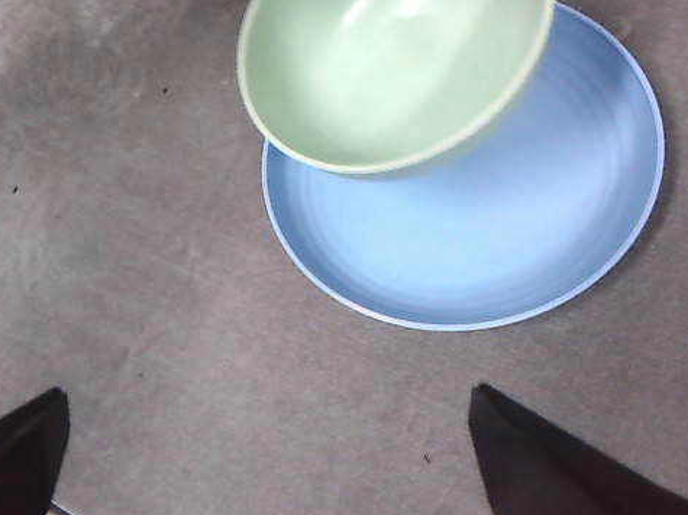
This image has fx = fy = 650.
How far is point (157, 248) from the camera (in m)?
0.396
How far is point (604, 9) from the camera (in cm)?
37.1
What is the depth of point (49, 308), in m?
0.401
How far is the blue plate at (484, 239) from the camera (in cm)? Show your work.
True span ≈ 18.8 cm
Edge pixels: (308, 274), (658, 107)
Apparent span = √((658 - 308)² + (274 - 107)²) = 388 px
Depth = focal length · true span / apparent span = 650 · 18.8 / 388 = 31.5 cm
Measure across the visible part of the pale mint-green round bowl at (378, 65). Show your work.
True span ≈ 14.0 cm
Edge pixels: (239, 39), (545, 39)
Apparent span = 545 - 239 = 306 px
